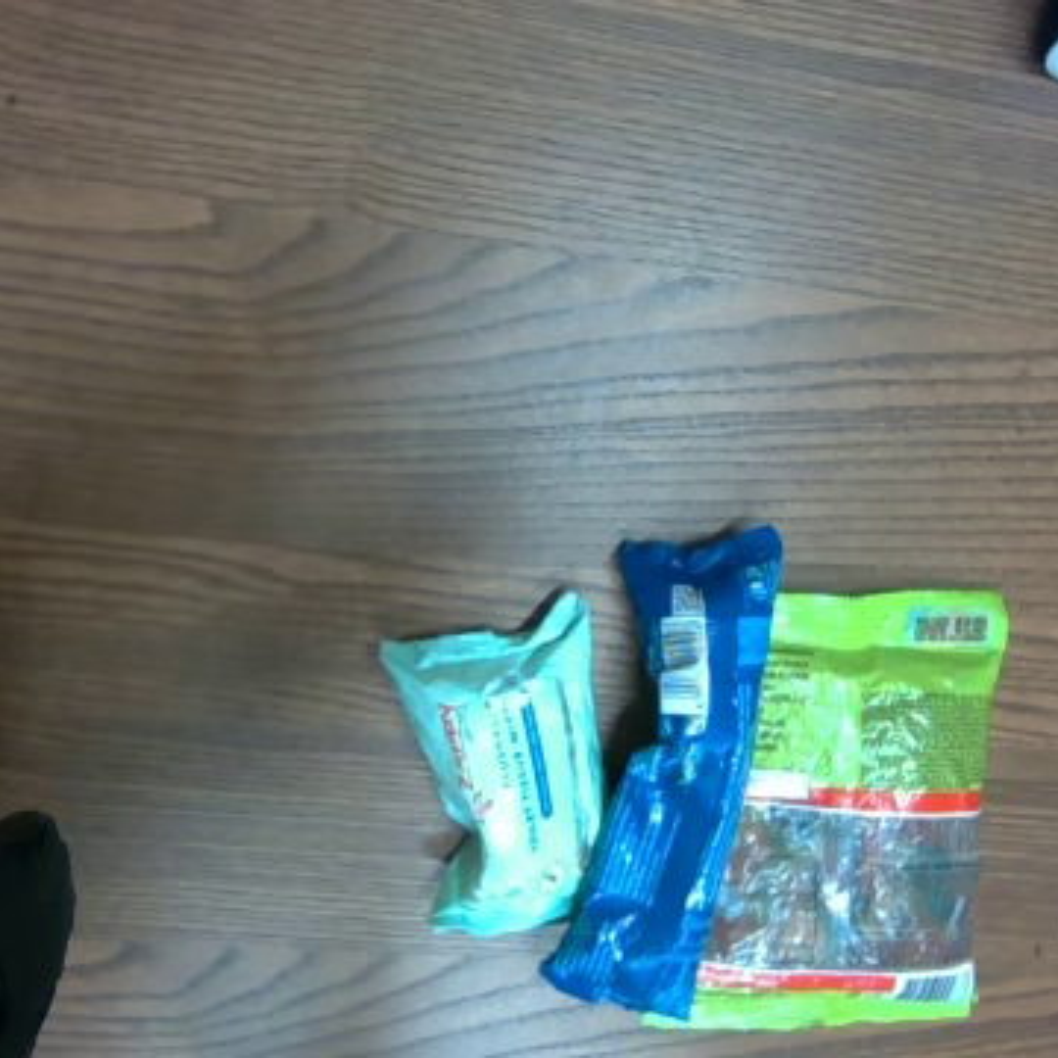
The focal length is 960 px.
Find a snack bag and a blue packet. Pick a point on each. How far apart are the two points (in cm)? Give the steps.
Snack bag: at (492, 689), depth: about 34.1 cm
Blue packet: at (703, 586), depth: about 35.2 cm
Offset across the image: about 8.5 cm
Depth offset = 35.2 - 34.1 = 1.1 cm
Total distance = sqrt(offset across the image^2 + depth offset^2) = sqrt(8.5^2 + 1.1^2) = 8.6 cm
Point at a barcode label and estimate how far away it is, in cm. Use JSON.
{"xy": [924, 985], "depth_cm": 38.8}
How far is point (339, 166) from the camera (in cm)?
34.4
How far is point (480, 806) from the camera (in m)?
0.341
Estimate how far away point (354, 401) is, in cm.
35.5
